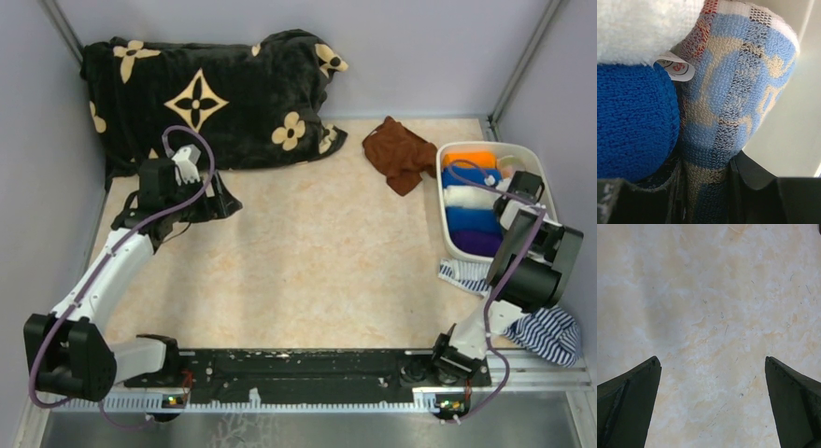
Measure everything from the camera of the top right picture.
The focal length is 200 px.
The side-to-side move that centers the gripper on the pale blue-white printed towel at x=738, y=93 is 1.3 cm right.
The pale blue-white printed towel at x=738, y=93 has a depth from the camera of 8.2 cm.
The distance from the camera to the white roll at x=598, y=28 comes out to 4.7 cm.
